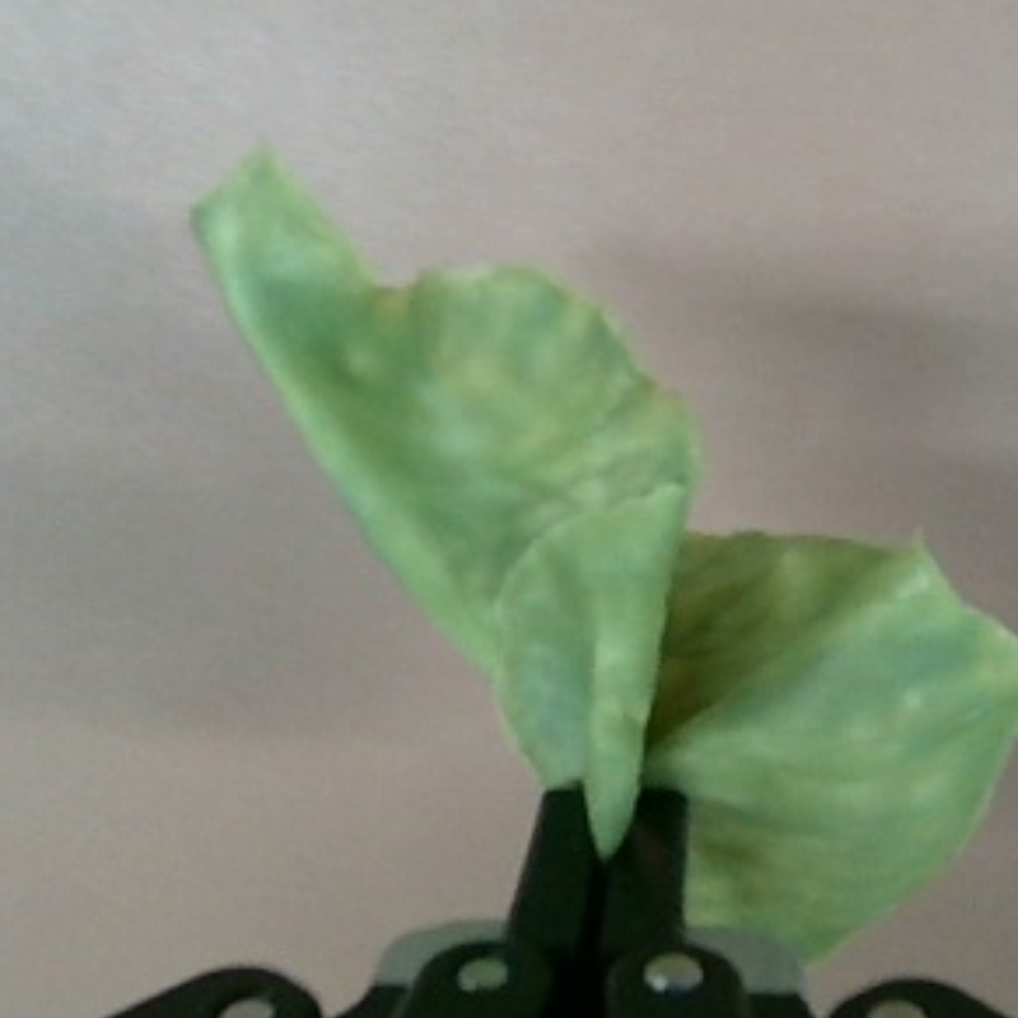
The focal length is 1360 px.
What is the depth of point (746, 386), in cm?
30.8
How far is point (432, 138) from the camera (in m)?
0.298
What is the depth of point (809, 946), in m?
0.170
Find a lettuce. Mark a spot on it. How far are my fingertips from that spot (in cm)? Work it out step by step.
Where the fingertips would meet: at (611, 912), depth ≈ 16.4 cm
Lettuce: at (806, 683), depth ≈ 15.9 cm
Ahead = object depth - fingertip depth = 15.9 - 16.4 = -0.5 cm
Right of the fingertips ≈ 2.3 cm
Down from the fingertips ≈ -2.9 cm
Distance = √(ahead² + right² + down²) = √((-0.5)² + 2.3² + (-2.9)²) = 3.7 cm
